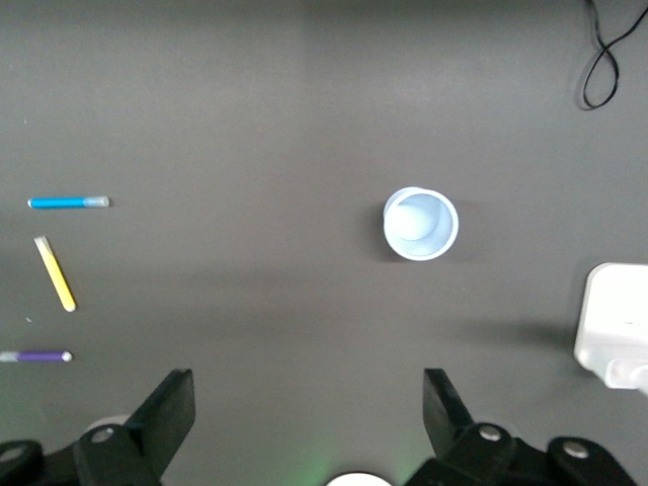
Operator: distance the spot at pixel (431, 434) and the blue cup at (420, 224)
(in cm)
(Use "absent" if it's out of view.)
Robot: 44.9 cm
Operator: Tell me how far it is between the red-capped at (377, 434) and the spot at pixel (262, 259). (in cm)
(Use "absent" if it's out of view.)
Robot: absent
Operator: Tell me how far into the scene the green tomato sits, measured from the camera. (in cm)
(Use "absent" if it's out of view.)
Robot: absent
